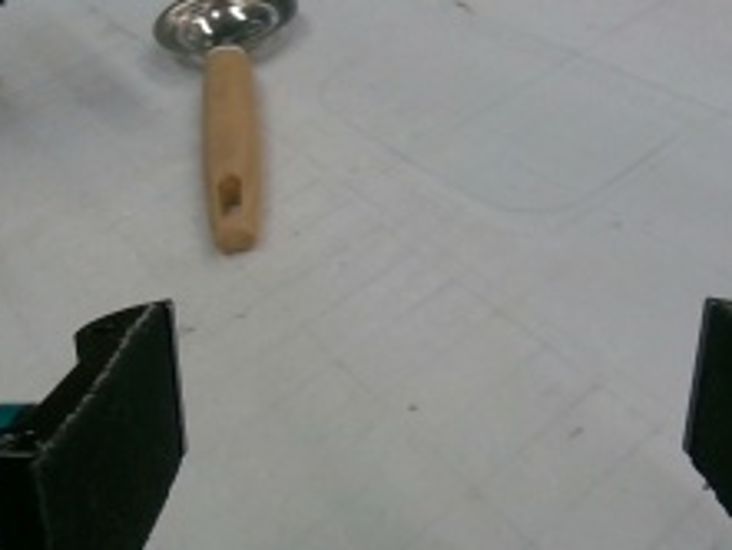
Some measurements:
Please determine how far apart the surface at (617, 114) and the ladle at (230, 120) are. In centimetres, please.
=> Approx. 15.4 cm.
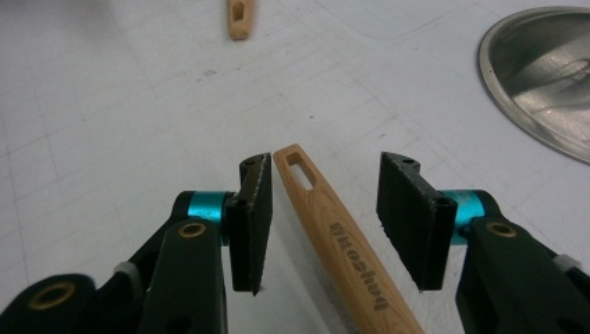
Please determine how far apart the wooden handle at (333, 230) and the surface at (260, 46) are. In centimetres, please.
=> Approx. 15.7 cm.
